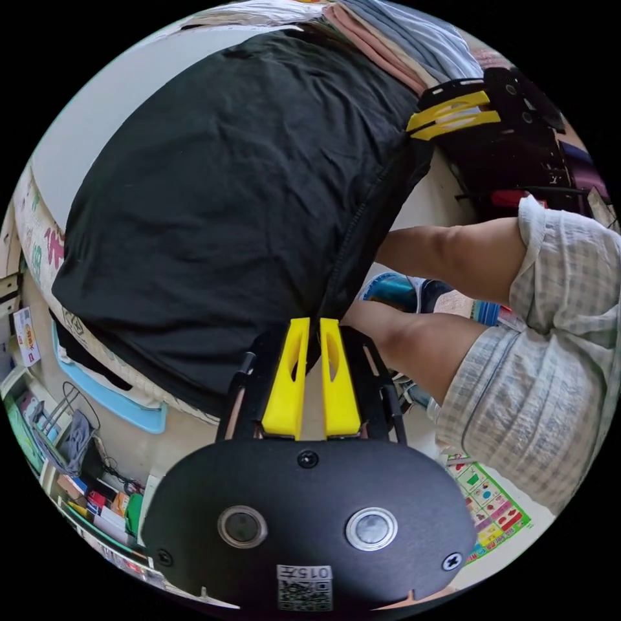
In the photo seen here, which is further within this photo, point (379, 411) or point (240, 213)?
point (240, 213)

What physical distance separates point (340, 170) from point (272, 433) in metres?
0.205

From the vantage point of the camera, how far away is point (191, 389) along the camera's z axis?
14.1 cm

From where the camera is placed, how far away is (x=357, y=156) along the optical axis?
138mm

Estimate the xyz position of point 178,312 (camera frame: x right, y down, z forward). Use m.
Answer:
(-0.111, -0.004, 0.125)

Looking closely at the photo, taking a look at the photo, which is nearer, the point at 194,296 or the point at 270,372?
the point at 270,372

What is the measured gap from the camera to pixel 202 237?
122 millimetres

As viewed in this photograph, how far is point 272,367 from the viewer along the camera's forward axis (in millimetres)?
83

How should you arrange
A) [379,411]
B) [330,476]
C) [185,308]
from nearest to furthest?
[330,476]
[379,411]
[185,308]

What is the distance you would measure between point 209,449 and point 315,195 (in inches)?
7.49

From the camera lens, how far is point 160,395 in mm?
156

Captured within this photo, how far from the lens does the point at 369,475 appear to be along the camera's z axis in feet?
0.132

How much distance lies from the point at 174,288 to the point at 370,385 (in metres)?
0.156

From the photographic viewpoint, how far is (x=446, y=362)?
0.649 feet

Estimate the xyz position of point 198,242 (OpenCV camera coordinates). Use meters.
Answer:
(-0.092, -0.060, 0.122)

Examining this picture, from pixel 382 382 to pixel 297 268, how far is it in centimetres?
11.7

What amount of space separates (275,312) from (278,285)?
2.4cm

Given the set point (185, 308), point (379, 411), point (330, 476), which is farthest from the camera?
point (185, 308)

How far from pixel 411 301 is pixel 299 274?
0.448 m

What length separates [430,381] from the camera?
0.217 metres

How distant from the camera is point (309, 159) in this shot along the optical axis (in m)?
0.134

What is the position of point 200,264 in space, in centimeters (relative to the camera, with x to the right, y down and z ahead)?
(-9.2, -4.3, 12.7)

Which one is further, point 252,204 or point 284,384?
point 252,204
